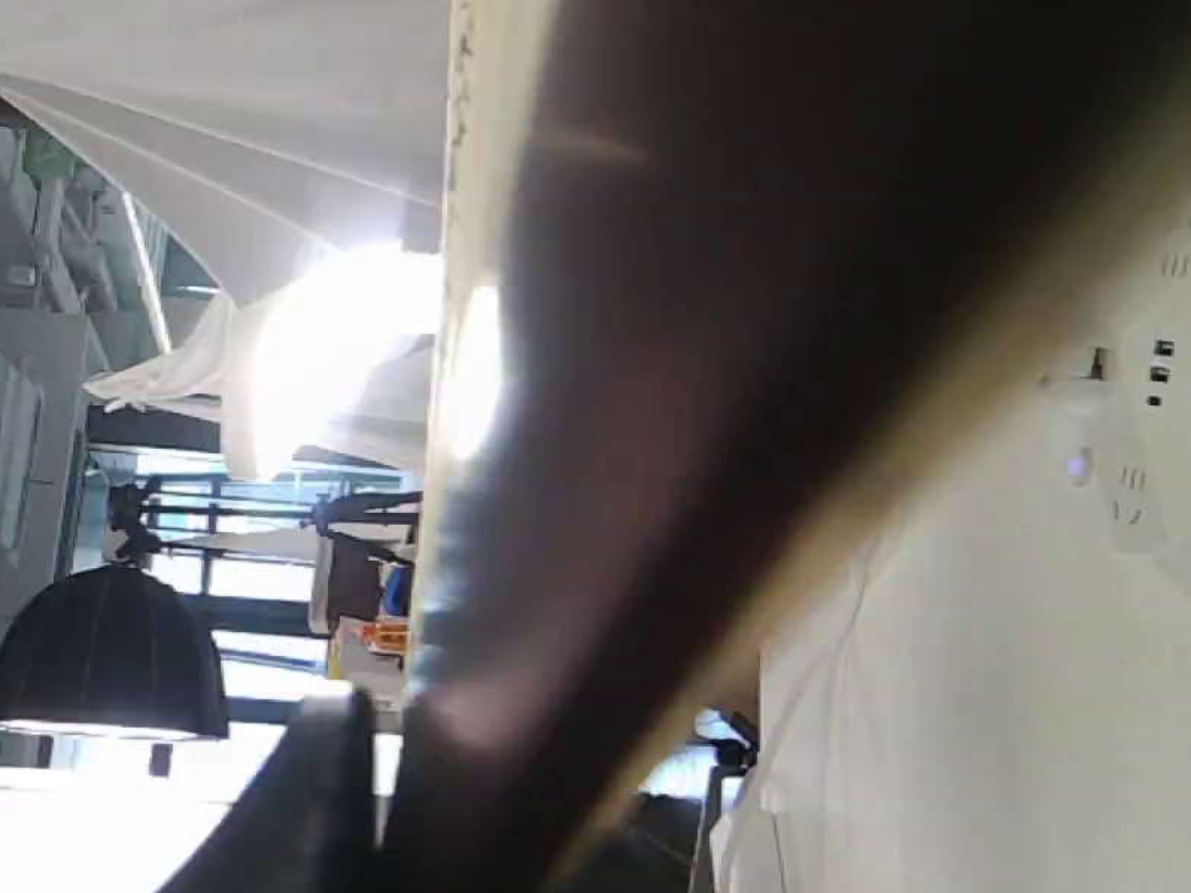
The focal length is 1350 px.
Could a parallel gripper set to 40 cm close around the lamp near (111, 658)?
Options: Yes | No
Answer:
No
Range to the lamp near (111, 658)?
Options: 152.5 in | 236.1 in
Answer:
152.5 in
